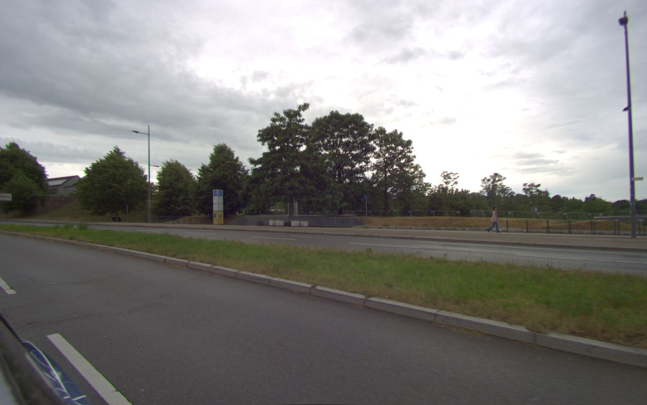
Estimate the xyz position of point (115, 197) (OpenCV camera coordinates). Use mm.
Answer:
(-25186, -411, 41646)

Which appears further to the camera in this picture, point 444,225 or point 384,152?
point 384,152

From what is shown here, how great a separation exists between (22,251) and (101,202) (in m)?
33.1

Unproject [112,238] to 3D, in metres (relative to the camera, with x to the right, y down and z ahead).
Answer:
(-9.29, 1.61, 15.12)

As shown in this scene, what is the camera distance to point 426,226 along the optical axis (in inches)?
1051

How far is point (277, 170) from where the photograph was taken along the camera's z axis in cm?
3212

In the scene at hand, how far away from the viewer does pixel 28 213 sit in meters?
54.1

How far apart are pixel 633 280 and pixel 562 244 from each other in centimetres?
762

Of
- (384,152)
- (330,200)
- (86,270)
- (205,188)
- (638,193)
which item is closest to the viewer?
(86,270)

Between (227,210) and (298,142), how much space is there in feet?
39.4

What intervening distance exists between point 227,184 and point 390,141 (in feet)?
70.0

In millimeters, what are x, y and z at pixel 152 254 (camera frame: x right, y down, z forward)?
(-4886, 1524, 9898)

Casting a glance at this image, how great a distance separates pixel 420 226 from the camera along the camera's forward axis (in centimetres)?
2687

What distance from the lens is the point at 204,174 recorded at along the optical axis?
3953 cm

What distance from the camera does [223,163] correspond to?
3855 centimetres

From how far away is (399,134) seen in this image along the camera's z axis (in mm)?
46066

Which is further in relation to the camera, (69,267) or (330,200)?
(330,200)

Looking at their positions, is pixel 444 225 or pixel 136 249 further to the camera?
pixel 444 225

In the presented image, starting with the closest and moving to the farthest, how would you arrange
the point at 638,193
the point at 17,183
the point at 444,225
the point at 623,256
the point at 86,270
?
the point at 86,270, the point at 623,256, the point at 638,193, the point at 444,225, the point at 17,183

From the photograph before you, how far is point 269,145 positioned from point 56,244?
819 inches

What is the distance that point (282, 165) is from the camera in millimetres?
30100

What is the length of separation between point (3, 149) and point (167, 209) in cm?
4830

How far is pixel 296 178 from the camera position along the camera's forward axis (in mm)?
28951
